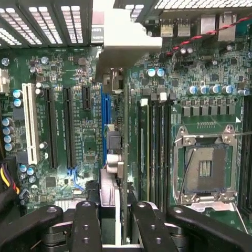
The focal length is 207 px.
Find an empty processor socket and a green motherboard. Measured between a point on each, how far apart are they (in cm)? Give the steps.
Empty processor socket: pixel (204, 168), depth: about 24.4 cm
Green motherboard: pixel (66, 68), depth: about 22.3 cm
Gap in the image plane: about 19.5 cm
Depth gap = 24.4 - 22.3 = 2.1 cm
Distance = sqrt(gap in the image plane^2 + depth gap^2) = sqrt(19.5^2 + 2.1^2) = 19.6 cm
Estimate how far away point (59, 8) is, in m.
0.128
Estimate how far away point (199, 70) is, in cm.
22.8
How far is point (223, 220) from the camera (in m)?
0.254
